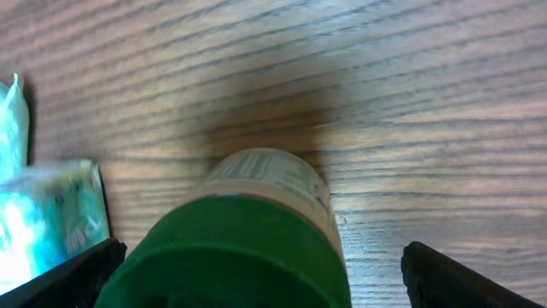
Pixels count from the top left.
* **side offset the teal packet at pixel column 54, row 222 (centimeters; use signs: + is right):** -9
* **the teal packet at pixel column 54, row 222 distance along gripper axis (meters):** 0.02
